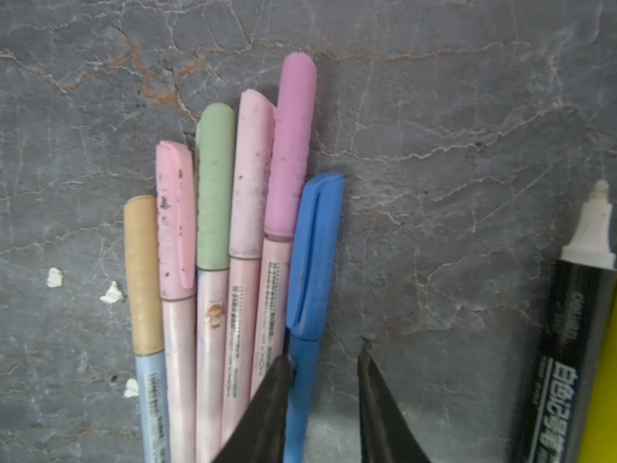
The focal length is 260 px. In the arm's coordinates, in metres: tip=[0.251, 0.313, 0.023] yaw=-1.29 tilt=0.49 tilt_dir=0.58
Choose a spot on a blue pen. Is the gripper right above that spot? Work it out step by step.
Blue pen: pixel (304, 401)
Where the gripper would land: (319, 367)
Error right in the image ~ -0.006 m
Error up in the image ~ -0.012 m
Image right, in the arm's axes = (cos(yaw), sin(yaw)) = (cos(-1.29), sin(-1.29)) = (0.277, -0.961)
Image up, in the arm's axes = (-sin(yaw), cos(yaw)) = (0.961, 0.277)
Move = error right * image right + error up * image up = -0.006 * (0.277, -0.961) + (-0.012) * (0.961, 0.277) = (-0.013, 0.002) m
Target = tip + move = (0.251, 0.313) + (-0.013, 0.002) = (0.238, 0.315) m
Distance to move = sqrt((-0.013)**2 + 0.002**2) = 0.013 m
Lined up (within 0.02 m)? 0.013 < 0.02, so yes
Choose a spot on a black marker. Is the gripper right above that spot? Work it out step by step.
Black marker: pixel (570, 360)
Where the gripper would land: (319, 367)
Error right in the image ~ 0.081 m
Error up in the image ~ 0.008 m
Image right, in the arm's axes = (cos(yaw), sin(yaw)) = (cos(-1.29), sin(-1.29)) = (0.277, -0.961)
Image up, in the arm's axes = (-sin(yaw), cos(yaw)) = (0.961, 0.277)
Move = error right * image right + error up * image up = 0.081 * (0.277, -0.961) + 0.008 * (0.961, 0.277) = (0.030, -0.076) m
Target = tip + move = (0.251, 0.313) + (0.030, -0.076) = (0.281, 0.237) m
Distance to move = sqrt(0.030**2 + (-0.076)**2) = 0.082 m
Lined up (within 0.02 m)? 0.082 >= 0.02, so no
